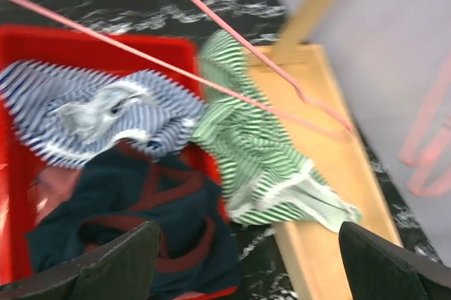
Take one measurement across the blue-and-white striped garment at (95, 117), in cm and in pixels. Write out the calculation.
True size ≈ 25.6 cm
Opposite edges: (9, 110), (194, 126)
Size in pixels = √((194 − 9)² + (126 − 110)²) = 186 px
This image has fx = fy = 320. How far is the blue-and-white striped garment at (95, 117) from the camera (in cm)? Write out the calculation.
Distance from the camera = focal length × true size / size in pixels = 320 × 25.6 / 186 = 44.0 cm
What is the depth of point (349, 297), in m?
0.615
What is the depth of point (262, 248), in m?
0.584
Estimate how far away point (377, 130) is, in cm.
72.8
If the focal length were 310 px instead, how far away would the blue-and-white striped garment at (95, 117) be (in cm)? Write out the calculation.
Distance from the camera = focal length × true size / size in pixels = 310 × 25.6 / 186 = 42.7 cm
